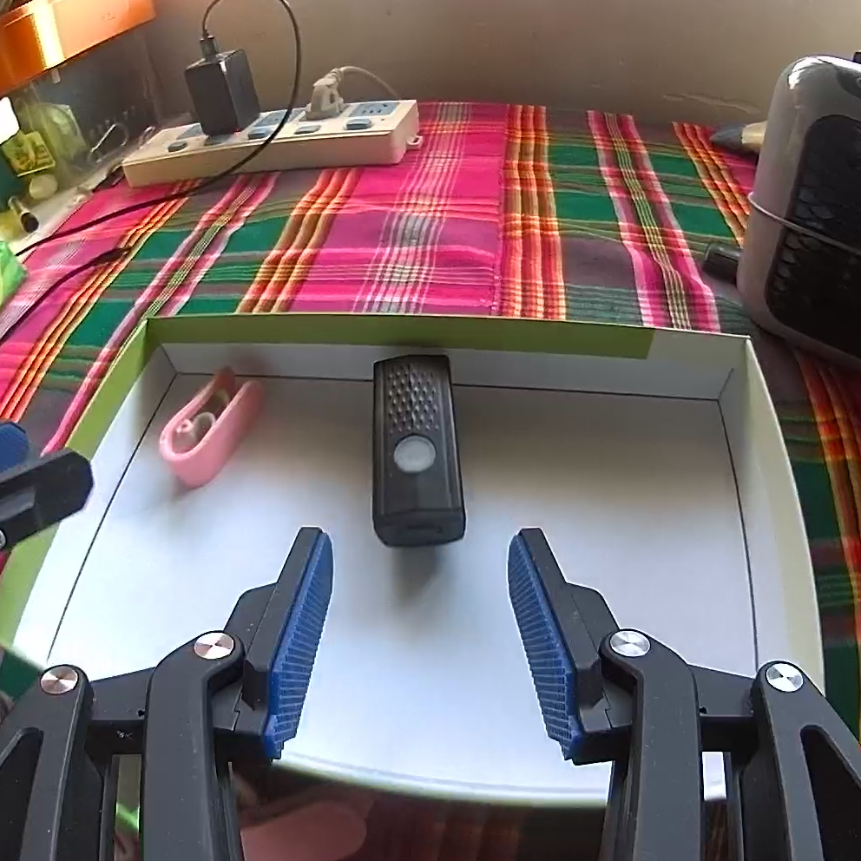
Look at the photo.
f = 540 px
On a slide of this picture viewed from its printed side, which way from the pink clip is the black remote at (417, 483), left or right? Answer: right
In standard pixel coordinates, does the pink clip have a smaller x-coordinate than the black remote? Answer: yes
